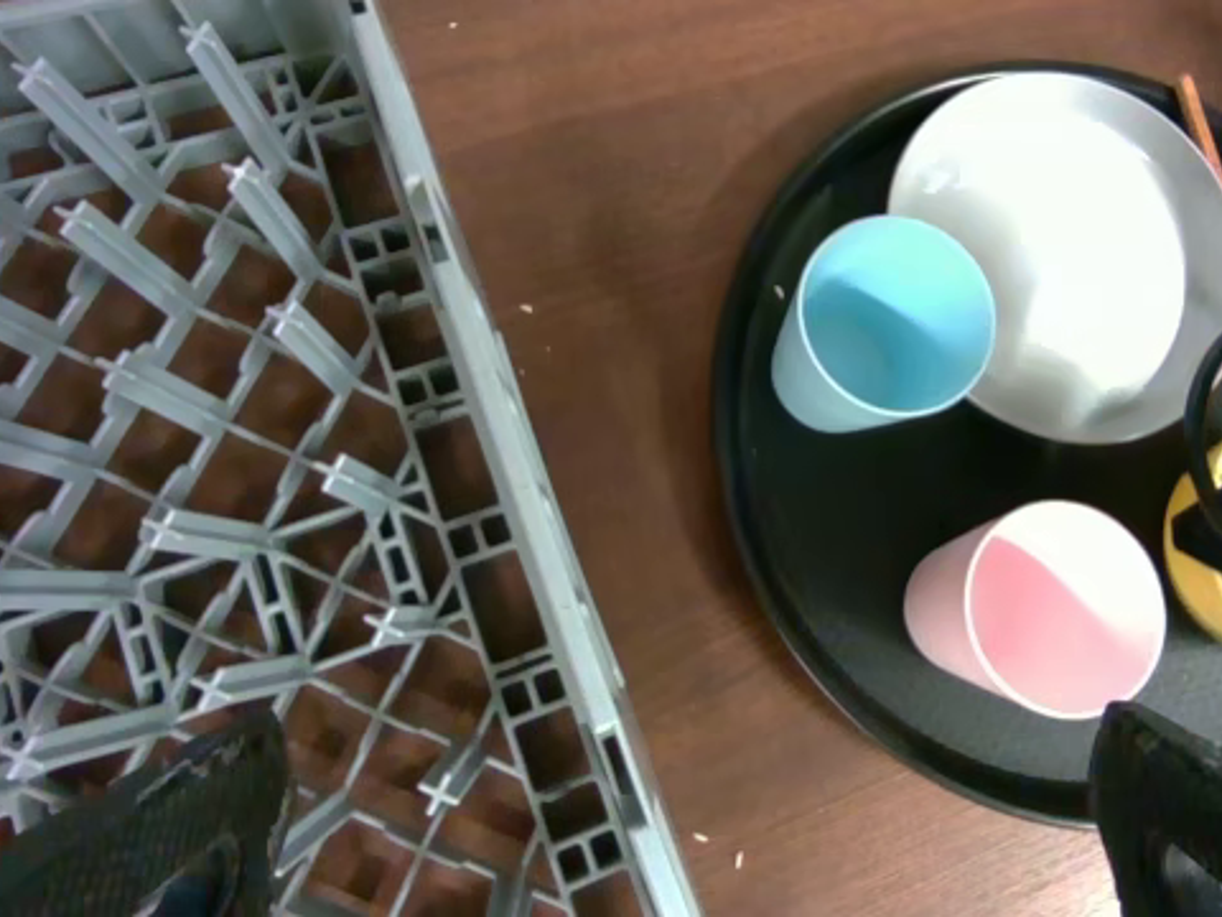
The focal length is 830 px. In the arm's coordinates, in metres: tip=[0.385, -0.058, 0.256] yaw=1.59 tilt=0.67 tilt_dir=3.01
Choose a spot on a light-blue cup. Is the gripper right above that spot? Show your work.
Light-blue cup: at (884, 345)
Spot straight below the gripper: (619, 665)
Offset right in the picture: about 0.111 m
Offset up in the picture: about 0.136 m
Picture right, in the arm's axes = (cos(yaw), sin(yaw)) = (cos(1.59), sin(1.59)) = (-0.019, 1.000)
Picture up, in the arm's axes = (-sin(yaw), cos(yaw)) = (-1.000, -0.019)
Move = offset right * picture right + offset up * picture up = 0.111 * (-0.019, 1.000) + 0.136 * (-1.000, -0.019) = (-0.138, 0.108) m
New position = tip + move = (0.385, -0.058) + (-0.138, 0.108) = (0.247, 0.050) m
Distance to move = sqrt((-0.138)^2 + 0.108^2) = 0.175 m
Lined up (within 0.02 m)? 0.175 >= 0.02, so no
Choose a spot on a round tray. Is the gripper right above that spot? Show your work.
Round tray: at (851, 500)
Spot straight below the gripper: (619, 665)
Offset right in the picture: about 0.104 m
Offset up in the picture: about 0.073 m
Picture right, in the arm's axes = (cos(yaw), sin(yaw)) = (cos(1.59), sin(1.59)) = (-0.019, 1.000)
Picture up, in the arm's axes = (-sin(yaw), cos(yaw)) = (-1.000, -0.019)
Move = offset right * picture right + offset up * picture up = 0.104 * (-0.019, 1.000) + 0.073 * (-1.000, -0.019) = (-0.075, 0.103) m
New position = tip + move = (0.385, -0.058) + (-0.075, 0.103) = (0.310, 0.045) m
Distance to move = sqrt((-0.075)^2 + 0.103^2) = 0.127 m
Lined up (within 0.02 m)? 0.127 >= 0.02, so no
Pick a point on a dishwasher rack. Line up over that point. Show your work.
Dishwasher rack: at (176, 531)
Spot straight below the gripper: (619, 665)
Offset right in the picture: about -0.141 m
Offset up in the picture: about 0.043 m
Picture right, in the arm's axes = (cos(yaw), sin(yaw)) = (cos(1.59), sin(1.59)) = (-0.019, 1.000)
Picture up, in the arm's axes = (-sin(yaw), cos(yaw)) = (-1.000, -0.019)
Move = offset right * picture right + offset up * picture up = -0.141 * (-0.019, 1.000) + 0.043 * (-1.000, -0.019) = (-0.040, -0.142) m
New position = tip + move = (0.385, -0.058) + (-0.040, -0.142) = (0.345, -0.200) m
Distance to move = sqrt((-0.040)^2 + (-0.142)^2) = 0.148 m
Lined up to begin with (within 0.02 m)? 0.148 >= 0.02, so no
